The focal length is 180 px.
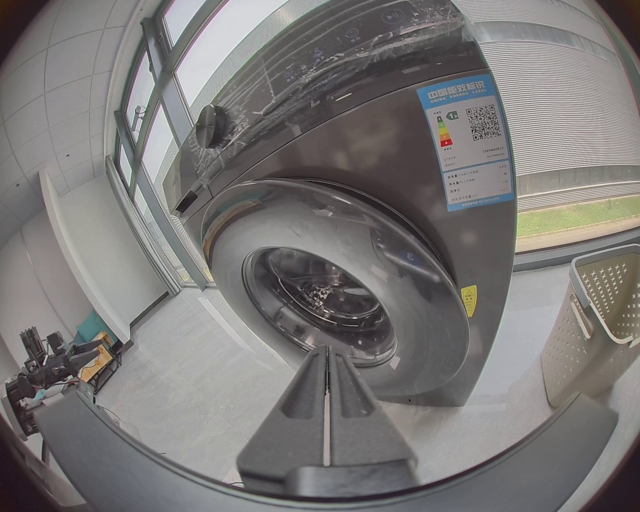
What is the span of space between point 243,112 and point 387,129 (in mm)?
156

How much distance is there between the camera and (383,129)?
0.422 ft

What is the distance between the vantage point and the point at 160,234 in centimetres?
243.9

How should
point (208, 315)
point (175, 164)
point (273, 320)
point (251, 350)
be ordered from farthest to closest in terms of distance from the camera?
1. point (208, 315)
2. point (251, 350)
3. point (273, 320)
4. point (175, 164)

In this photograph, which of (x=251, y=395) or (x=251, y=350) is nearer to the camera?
(x=251, y=395)

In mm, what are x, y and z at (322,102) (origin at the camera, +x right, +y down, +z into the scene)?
(2, -136, 131)

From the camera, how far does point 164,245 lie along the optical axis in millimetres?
2587

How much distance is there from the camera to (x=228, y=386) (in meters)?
0.75

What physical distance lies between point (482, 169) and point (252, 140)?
229 mm

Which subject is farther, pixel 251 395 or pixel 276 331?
pixel 251 395

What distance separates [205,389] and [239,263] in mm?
973

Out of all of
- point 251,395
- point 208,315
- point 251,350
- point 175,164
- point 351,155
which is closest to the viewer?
point 351,155

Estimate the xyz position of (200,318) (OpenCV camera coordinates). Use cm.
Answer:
(-117.3, 62.1, 155.2)

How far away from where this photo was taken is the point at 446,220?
0.15 metres

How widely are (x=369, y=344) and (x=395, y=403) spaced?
33.2 cm

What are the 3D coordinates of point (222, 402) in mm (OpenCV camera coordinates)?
(-467, 706, 671)

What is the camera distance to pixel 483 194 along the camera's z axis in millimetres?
120

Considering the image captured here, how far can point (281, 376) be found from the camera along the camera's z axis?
0.72m

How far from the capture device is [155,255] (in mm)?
2521

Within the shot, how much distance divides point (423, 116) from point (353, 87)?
0.06 metres

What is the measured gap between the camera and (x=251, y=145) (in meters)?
0.18

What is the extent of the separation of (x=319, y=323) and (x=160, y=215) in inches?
100.13

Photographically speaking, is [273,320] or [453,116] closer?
[453,116]
